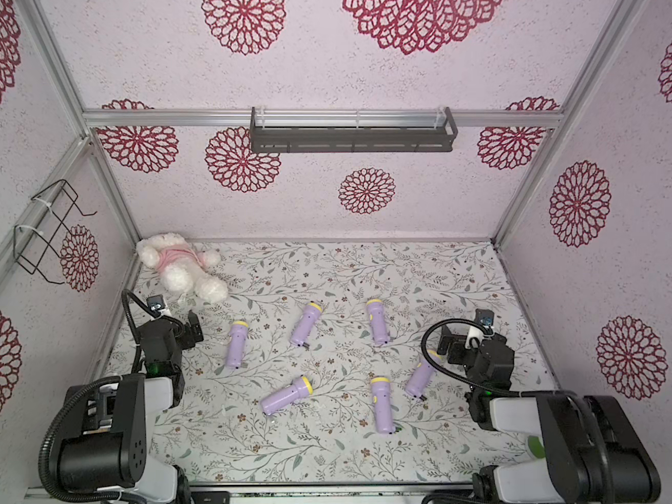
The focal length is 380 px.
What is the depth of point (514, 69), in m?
0.875
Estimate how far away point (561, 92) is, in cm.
91.2
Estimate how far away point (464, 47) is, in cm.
83.5
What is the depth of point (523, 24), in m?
0.806
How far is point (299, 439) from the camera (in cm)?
84.8
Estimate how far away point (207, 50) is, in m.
0.839
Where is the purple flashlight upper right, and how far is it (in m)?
(375, 308), 1.045 m
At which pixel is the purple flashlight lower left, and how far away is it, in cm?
(304, 387), 88.6 cm
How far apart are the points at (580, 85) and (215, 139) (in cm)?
87.7
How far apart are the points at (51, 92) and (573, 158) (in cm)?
124.7
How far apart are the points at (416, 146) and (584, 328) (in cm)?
59.5
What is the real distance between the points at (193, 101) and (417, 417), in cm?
91.8
